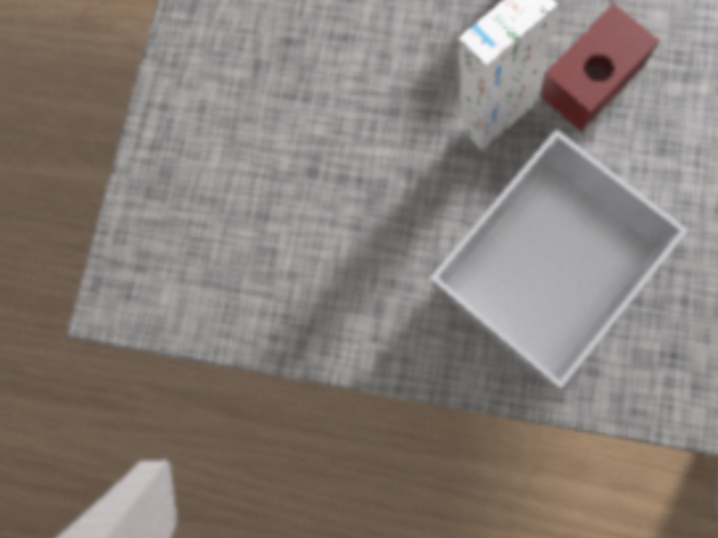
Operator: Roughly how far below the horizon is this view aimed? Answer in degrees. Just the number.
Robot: 78
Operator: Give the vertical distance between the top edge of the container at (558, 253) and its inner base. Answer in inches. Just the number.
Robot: 2.2
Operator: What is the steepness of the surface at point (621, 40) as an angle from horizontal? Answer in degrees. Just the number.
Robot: 0
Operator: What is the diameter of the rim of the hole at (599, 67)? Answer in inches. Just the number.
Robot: 0.8
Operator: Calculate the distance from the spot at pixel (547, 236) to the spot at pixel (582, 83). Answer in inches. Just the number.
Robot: 3.9
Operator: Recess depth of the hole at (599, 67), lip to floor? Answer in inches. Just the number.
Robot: 0.7
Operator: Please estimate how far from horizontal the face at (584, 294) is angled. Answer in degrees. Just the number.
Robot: 0
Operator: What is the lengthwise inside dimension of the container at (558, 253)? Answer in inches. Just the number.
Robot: 4.3
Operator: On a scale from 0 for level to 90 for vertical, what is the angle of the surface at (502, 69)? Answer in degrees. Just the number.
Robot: 89
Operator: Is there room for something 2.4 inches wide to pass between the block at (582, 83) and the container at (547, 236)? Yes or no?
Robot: No.
